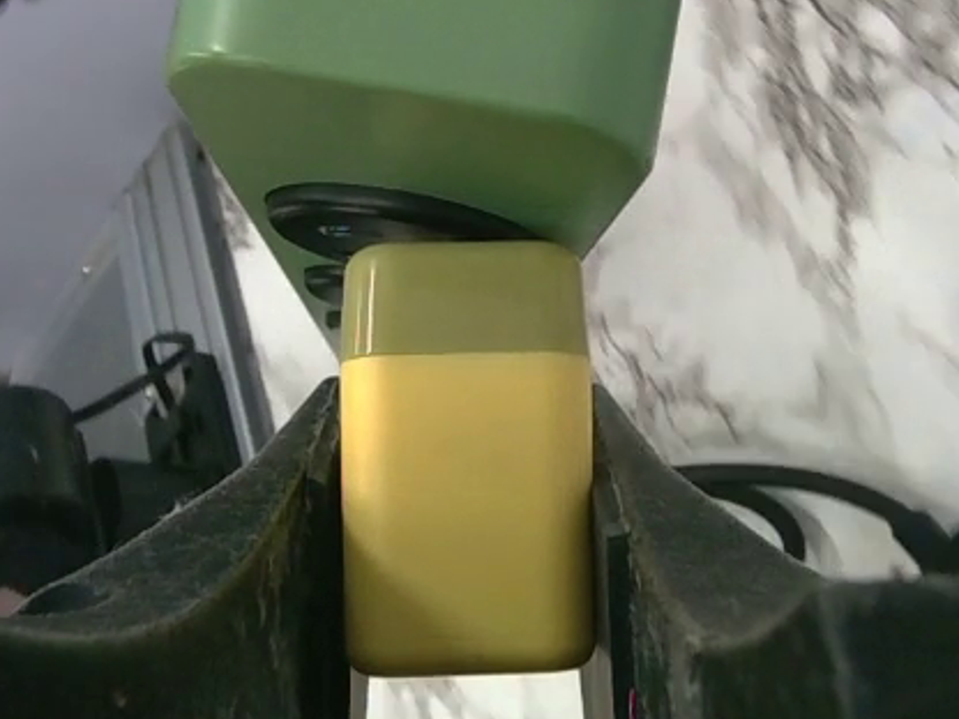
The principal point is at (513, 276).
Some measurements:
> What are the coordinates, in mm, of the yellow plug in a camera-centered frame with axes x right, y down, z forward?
(-6, 12, 115)
